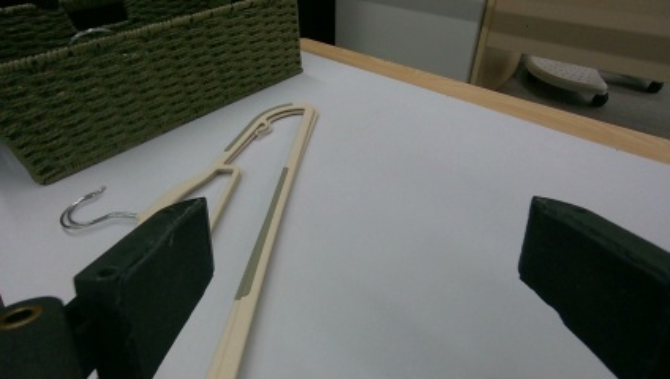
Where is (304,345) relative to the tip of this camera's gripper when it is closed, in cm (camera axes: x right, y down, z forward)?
(-2.8, 9.5, 11.0)

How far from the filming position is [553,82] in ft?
5.265

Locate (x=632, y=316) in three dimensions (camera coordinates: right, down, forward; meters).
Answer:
(0.057, 0.024, 0.065)

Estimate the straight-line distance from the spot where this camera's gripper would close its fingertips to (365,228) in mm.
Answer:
186

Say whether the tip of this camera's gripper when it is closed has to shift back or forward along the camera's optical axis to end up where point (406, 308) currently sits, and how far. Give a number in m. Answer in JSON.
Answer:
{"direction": "forward", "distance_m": 0.126}

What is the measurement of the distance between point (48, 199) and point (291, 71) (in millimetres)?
347

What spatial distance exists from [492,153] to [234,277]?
0.936 ft

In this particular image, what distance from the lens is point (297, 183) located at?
1.131ft

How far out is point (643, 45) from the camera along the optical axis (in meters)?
1.068

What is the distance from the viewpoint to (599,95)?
1.557 m

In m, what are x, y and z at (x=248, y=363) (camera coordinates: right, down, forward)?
(-0.054, 0.110, 0.215)

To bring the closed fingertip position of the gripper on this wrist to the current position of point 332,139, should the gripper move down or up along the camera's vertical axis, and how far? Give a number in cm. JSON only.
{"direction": "up", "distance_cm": 6.4}

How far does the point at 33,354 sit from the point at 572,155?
0.428 metres

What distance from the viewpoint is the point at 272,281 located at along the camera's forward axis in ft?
0.851

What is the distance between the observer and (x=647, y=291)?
62mm

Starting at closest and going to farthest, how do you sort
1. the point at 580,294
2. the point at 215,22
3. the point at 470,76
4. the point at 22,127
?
the point at 580,294, the point at 22,127, the point at 215,22, the point at 470,76

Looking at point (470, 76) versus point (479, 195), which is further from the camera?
point (470, 76)

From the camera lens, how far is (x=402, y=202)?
1.039 ft

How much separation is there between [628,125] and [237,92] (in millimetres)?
1690

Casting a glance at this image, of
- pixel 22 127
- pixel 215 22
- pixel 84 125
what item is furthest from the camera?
pixel 215 22

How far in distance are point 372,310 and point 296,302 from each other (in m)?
0.054

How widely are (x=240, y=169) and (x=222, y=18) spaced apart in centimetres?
19.8

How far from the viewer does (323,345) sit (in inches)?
8.72

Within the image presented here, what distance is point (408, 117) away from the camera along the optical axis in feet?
1.407

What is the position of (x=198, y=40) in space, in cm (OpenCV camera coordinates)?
(-16.2, -17.8, 40.8)

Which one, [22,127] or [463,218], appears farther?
[22,127]

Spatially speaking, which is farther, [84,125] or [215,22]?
[215,22]
